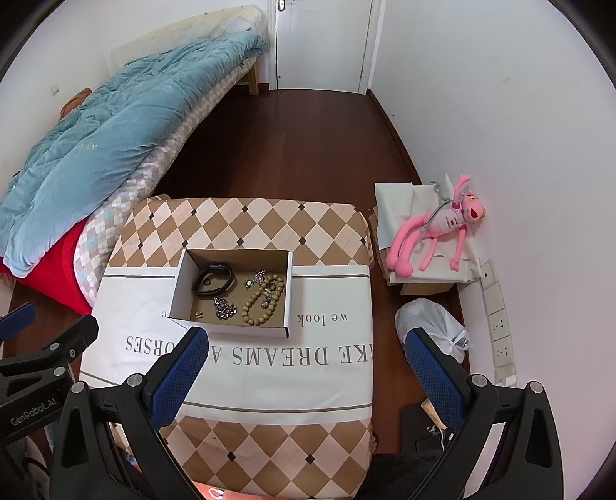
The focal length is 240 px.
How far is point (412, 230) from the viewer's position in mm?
774

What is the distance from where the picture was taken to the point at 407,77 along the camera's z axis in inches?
40.47

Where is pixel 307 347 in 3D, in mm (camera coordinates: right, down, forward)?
(2, 135, 358)

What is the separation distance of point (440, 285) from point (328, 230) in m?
0.550

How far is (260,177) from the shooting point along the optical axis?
118.3 centimetres

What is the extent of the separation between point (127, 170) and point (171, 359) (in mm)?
686

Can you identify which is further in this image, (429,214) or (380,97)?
(380,97)

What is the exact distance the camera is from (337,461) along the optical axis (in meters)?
0.265

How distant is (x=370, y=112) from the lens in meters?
1.665

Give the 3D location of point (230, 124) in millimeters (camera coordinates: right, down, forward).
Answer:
(-556, -1013, 1477)

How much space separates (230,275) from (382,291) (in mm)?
667

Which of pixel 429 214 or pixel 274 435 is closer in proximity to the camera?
pixel 274 435

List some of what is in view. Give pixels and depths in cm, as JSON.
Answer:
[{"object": "pink plush toy", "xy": [439, 231], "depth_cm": 74.2}]

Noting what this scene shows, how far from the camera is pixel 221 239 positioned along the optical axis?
1.481 ft

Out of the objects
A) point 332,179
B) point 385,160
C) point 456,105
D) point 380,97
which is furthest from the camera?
point 380,97

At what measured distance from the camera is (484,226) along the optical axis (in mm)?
634

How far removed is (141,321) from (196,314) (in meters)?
0.125

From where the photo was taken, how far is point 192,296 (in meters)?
0.380
